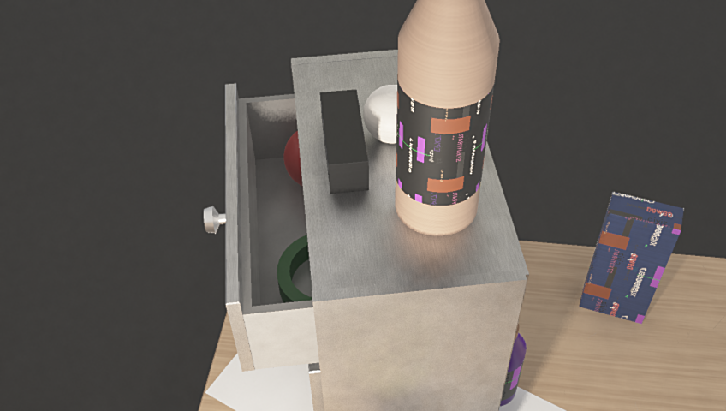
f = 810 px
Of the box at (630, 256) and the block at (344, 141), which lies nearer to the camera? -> The block.
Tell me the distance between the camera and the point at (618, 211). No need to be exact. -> About 100 cm.
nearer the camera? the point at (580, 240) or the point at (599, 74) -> The point at (580, 240).
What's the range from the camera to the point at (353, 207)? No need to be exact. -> About 75 cm.
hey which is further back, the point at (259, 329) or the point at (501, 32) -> The point at (501, 32).
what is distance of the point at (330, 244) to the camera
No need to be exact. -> About 72 cm.
